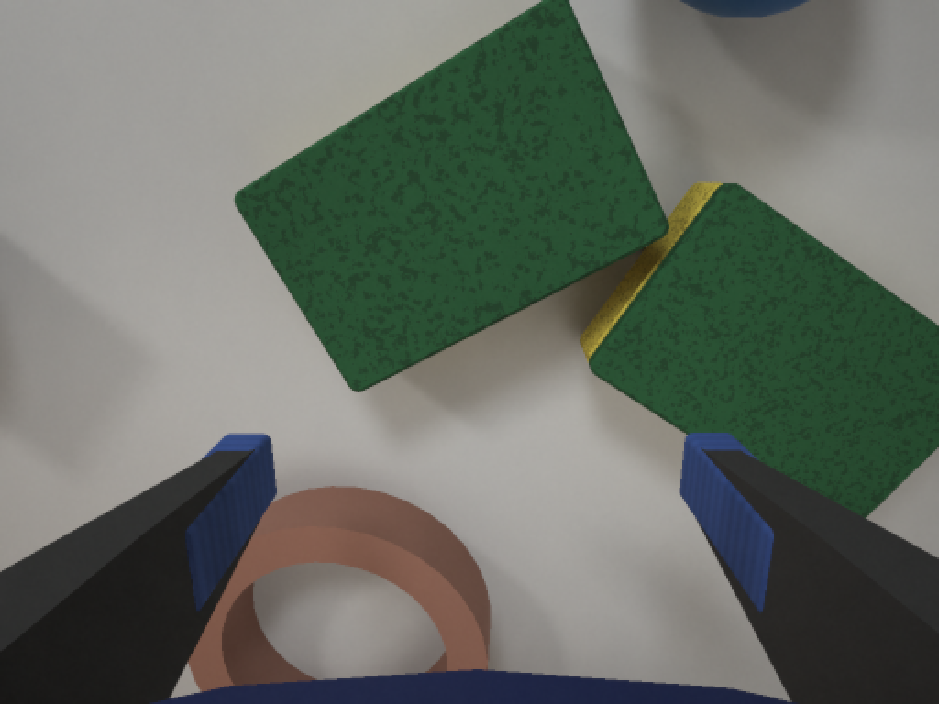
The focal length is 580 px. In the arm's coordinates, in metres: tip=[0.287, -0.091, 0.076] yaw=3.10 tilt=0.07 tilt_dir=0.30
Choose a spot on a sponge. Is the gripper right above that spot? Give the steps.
Sponge: at (457, 198)
Spot straight below the gripper: (491, 360)
Gap right in the picture: about -0.007 m
Gap up in the picture: about 0.050 m
Picture right, in the arm's axes = (cos(yaw), sin(yaw)) = (cos(3.10), sin(3.10)) = (-0.999, 0.042)
Picture up, in the arm's axes = (-sin(yaw), cos(yaw)) = (-0.042, -0.999)
Move = gap right * picture right + gap up * picture up = -0.007 * (-0.999, 0.042) + 0.050 * (-0.042, -0.999) = (0.005, -0.050) m
New position = tip + move = (0.287, -0.091) + (0.005, -0.050) = (0.292, -0.141) m
Length of the move = sqrt(0.005^2 + (-0.050)^2) = 0.050 m
Lined up (within 0.02 m)? 0.050 >= 0.02, so no
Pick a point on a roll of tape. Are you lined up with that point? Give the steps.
Roll of tape: at (351, 539)
Spot straight below the gripper: (491, 360)
Gap right in the picture: about -0.041 m
Gap up in the picture: about -0.051 m
Picture right, in the arm's axes = (cos(yaw), sin(yaw)) = (cos(3.10), sin(3.10)) = (-0.999, 0.042)
Picture up, in the arm's axes = (-sin(yaw), cos(yaw)) = (-0.042, -0.999)
Move = gap right * picture right + gap up * picture up = -0.041 * (-0.999, 0.042) + (-0.051) * (-0.042, -0.999) = (0.043, 0.049) m
New position = tip + move = (0.287, -0.091) + (0.043, 0.049) = (0.330, -0.042) m
Length of the move = sqrt(0.043^2 + 0.049^2) = 0.065 m
Lined up (within 0.02 m)? 0.065 >= 0.02, so no
